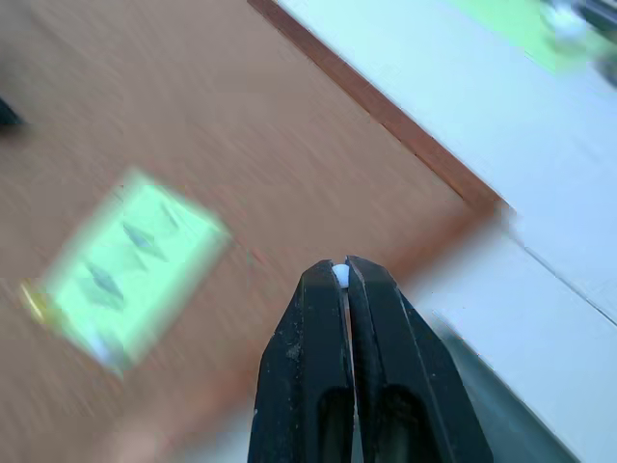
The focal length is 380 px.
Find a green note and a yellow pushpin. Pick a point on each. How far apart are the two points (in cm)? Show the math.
Green note: pixel (122, 277), depth ≈ 16.9 cm
Yellow pushpin: pixel (45, 313), depth ≈ 15.8 cm
Gap in the image plane ≈ 3.1 cm
Depth gap = 16.9 - 15.8 = 1.1 cm
Straight-line distance = √(gap in the image plane² + depth gap²) = √(3.1² + 1.1²) = 3.3 cm
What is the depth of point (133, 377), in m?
0.150
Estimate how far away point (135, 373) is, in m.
0.151
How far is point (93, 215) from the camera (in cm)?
18.2
